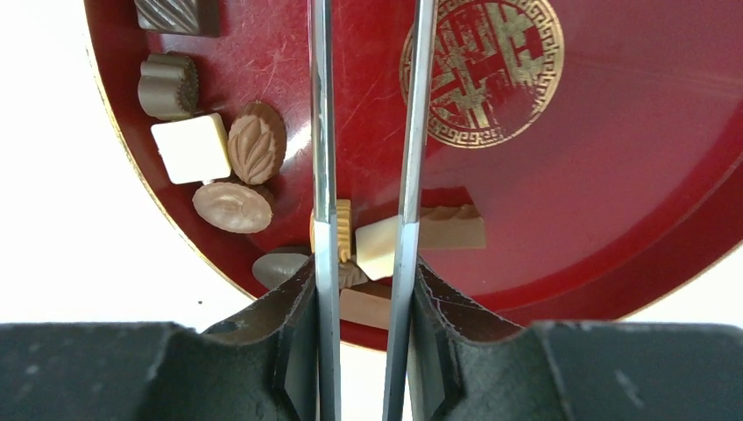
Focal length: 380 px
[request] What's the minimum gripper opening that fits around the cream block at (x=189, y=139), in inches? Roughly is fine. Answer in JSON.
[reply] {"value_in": 1}
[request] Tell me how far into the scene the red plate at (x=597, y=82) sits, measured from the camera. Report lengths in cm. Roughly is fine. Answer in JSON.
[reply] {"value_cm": 17}
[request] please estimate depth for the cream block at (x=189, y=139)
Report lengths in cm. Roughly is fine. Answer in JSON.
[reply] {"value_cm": 16}
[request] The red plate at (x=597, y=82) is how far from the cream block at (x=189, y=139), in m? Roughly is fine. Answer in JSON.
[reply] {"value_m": 0.18}
